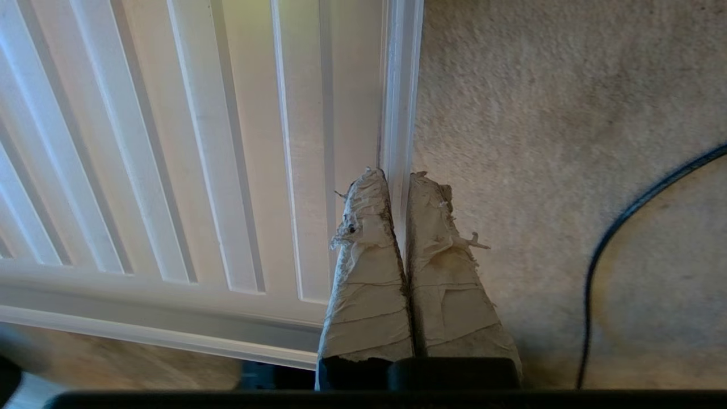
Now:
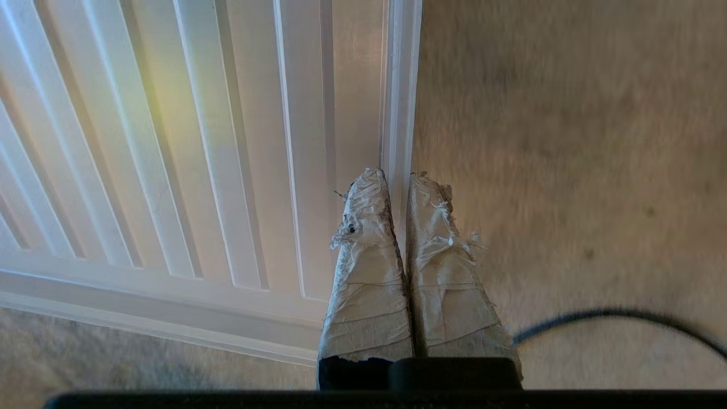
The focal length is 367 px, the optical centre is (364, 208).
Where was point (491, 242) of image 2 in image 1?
[617, 73]
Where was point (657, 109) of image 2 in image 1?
out of view
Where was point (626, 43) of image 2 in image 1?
out of view
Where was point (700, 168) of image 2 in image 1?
out of view
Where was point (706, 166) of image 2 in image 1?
out of view
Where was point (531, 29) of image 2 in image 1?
out of view
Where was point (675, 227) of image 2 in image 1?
out of view
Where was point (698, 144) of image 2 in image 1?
out of view
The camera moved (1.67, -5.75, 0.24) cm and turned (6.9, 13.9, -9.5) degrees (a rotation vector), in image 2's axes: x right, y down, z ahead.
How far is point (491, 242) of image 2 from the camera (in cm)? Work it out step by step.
Same point in image 1: (617, 73)
Lens distortion: small
Without the rotation = (617, 73) rotated by (-6.9, -13.9, 9.5) degrees = (510, 164)
Disparity in y = 164 − 242 = -78 px
Pixels from centre = 164 − 208 = -44 px
Depth = (focal length × move down − pixels from centre × move ahead) ÷ disparity = (367 × (-5.75) − (-44) × 0.24) ÷ (-78) = (-2110.25 − (-10.56)) ÷ (-78) = -2099.69 ÷ (-78) = 26.9 cm
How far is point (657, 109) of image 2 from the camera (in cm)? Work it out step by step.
Same point in image 1: out of view, so can't triangulate
Depth by eye ≈ 21.3 cm
